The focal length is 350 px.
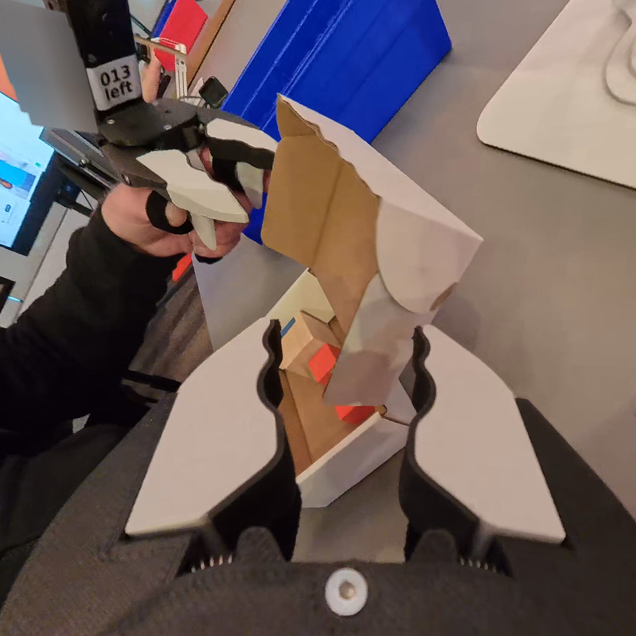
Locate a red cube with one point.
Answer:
[353,411]

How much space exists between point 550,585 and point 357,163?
131 mm

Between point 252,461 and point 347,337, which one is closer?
point 252,461

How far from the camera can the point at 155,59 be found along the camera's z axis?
1.63 meters

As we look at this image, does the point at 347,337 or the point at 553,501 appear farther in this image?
the point at 347,337

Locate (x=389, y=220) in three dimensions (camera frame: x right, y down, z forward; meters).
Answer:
(0.024, -0.030, 0.113)

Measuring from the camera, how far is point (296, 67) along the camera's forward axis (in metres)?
0.52

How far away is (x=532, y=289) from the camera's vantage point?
0.681 feet

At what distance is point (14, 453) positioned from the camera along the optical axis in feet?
1.20

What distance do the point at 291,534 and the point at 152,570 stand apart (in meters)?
0.24

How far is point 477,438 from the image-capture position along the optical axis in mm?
73

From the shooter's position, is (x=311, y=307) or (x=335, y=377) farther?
(x=311, y=307)

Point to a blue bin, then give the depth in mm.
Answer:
(348, 27), 327 mm

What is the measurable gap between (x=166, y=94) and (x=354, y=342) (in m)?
1.90

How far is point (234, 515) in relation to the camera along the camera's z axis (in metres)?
0.06

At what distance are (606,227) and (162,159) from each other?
0.940 feet

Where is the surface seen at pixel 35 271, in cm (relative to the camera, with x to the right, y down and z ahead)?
(-297.1, -44.0, 406.5)

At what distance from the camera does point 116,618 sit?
0.157 ft

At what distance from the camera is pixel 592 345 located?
0.17m
